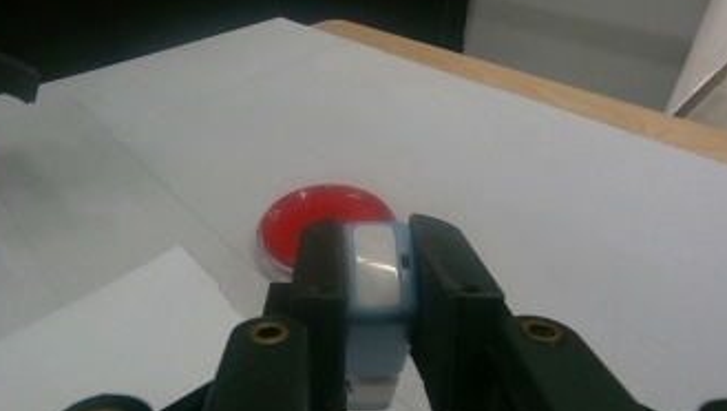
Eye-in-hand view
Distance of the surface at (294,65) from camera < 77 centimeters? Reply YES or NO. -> YES
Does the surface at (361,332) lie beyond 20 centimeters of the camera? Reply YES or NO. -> NO
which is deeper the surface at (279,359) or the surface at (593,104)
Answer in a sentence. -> The surface at (593,104) is further away.
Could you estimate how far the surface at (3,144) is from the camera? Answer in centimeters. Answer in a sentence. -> The depth is 38 centimeters.
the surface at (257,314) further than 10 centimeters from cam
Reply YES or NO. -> YES
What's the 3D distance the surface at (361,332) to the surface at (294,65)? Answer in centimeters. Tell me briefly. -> Roughly 46 centimeters in a straight line.
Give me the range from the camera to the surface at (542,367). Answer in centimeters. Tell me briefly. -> 6 centimeters, roughly.
